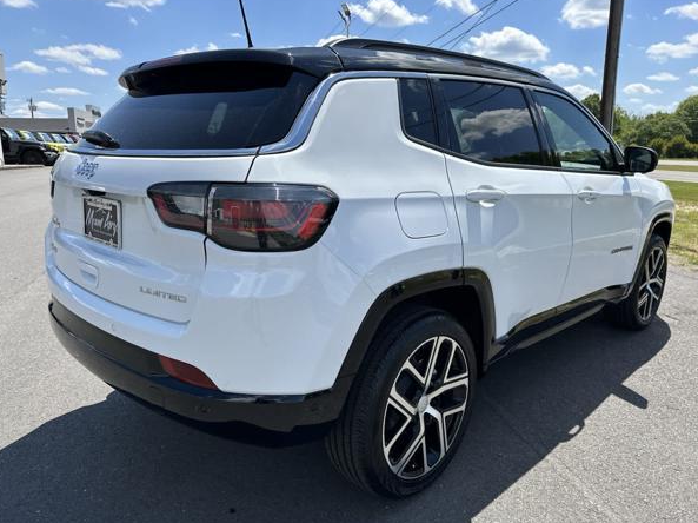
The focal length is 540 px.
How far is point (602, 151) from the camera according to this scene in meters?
3.85

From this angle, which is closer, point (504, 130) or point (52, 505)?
point (52, 505)

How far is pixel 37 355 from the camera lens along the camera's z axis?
3.93 meters

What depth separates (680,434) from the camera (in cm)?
312

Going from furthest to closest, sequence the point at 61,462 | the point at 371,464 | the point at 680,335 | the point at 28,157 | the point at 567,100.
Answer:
1. the point at 28,157
2. the point at 680,335
3. the point at 567,100
4. the point at 61,462
5. the point at 371,464

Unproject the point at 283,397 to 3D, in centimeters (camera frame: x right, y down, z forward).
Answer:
(-23, 48, 193)

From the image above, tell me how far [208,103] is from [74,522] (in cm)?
185

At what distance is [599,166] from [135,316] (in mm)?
3160

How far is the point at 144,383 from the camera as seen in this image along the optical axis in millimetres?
2066

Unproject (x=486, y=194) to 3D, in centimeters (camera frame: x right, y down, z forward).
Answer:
(65, -31, 256)

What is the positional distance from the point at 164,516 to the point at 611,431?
96.1 inches

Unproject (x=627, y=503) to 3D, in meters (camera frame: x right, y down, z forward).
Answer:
(1.29, 1.12, 2.51)

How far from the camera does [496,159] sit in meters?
2.78

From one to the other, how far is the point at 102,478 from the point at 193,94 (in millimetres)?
1839

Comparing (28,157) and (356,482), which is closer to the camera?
(356,482)

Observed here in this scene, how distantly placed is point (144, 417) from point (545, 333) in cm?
241

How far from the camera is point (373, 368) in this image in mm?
2177

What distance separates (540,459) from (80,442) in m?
2.42

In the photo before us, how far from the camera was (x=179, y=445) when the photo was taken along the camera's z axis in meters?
2.87

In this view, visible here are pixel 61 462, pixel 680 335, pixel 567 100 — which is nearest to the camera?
pixel 61 462

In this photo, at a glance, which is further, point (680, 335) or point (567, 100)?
point (680, 335)

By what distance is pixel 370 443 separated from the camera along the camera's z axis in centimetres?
221

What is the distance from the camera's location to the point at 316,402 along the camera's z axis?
198cm
